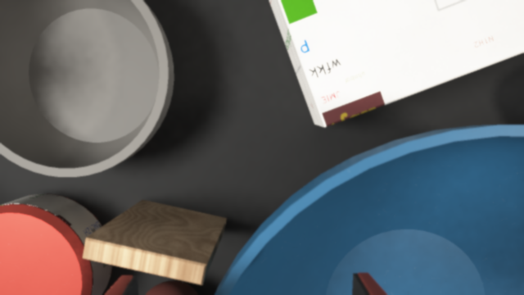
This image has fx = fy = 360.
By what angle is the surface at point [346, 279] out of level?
0 degrees

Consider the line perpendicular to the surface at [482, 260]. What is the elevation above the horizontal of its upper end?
55 degrees

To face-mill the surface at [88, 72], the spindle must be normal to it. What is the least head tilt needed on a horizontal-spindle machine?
90 degrees

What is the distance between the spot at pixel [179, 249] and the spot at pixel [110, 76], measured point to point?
0.118 m

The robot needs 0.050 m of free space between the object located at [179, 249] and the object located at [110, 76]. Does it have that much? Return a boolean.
false

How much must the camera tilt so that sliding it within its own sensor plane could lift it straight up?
84 degrees

